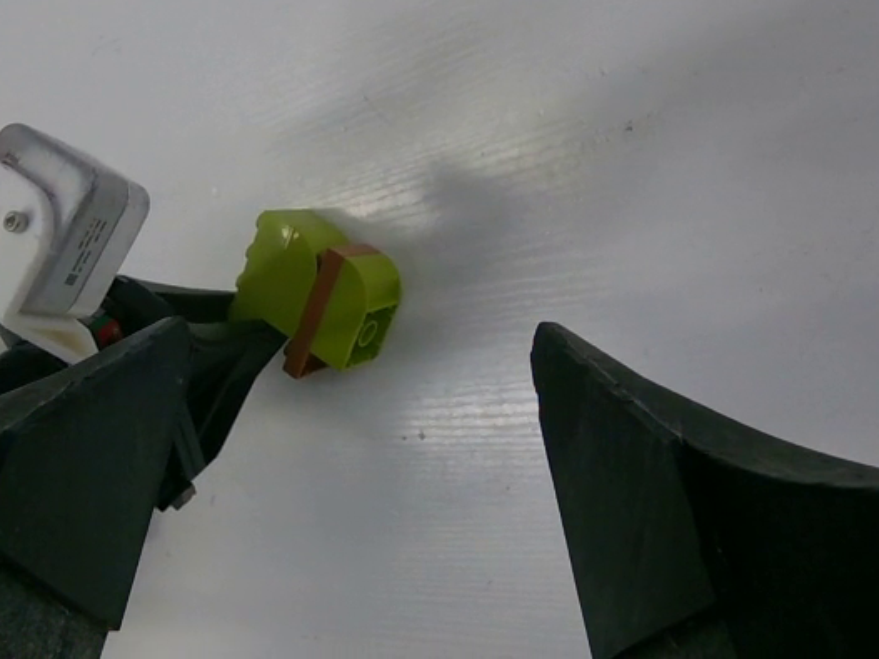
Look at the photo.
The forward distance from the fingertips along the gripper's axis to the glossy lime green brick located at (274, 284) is 4 inches.
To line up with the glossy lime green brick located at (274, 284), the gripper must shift left.
